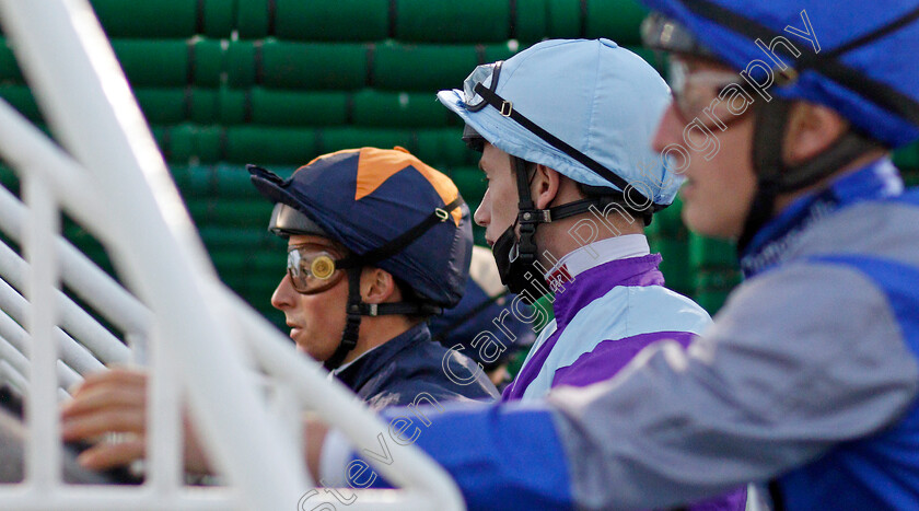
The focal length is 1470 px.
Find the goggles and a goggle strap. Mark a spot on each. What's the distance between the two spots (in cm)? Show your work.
Goggles: pixel (487, 95), depth ≈ 177.0 cm
Goggle strap: pixel (557, 142), depth ≈ 171.4 cm
Offset in the image plane ≈ 10.1 cm
Depth offset = 177.0 - 171.4 = 5.6 cm
Distance = sqrt(offset in the image plane^2 + depth offset^2) = sqrt(10.1^2 + 5.6^2) = 11.5 cm
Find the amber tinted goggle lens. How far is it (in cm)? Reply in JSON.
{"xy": [312, 270], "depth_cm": 189.8}
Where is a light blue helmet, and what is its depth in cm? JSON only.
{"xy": [573, 114], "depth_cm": 171.3}
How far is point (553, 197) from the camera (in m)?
1.732
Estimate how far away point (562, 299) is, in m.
1.712
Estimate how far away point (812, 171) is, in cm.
118.8
